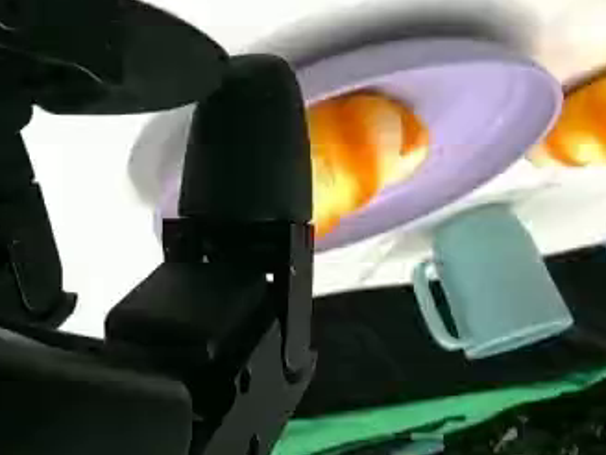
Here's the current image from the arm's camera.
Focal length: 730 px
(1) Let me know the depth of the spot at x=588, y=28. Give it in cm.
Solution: The spot at x=588, y=28 sits about 34.0 cm away.
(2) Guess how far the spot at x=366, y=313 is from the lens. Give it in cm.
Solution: Approximately 99.8 cm.
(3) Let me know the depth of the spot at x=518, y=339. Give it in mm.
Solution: Close to 552 mm.
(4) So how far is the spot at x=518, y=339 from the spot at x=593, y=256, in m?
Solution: ~0.708 m
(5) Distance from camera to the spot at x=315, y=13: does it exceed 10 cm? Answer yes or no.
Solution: Yes.
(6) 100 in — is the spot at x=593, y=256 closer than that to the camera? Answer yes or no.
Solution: Yes.
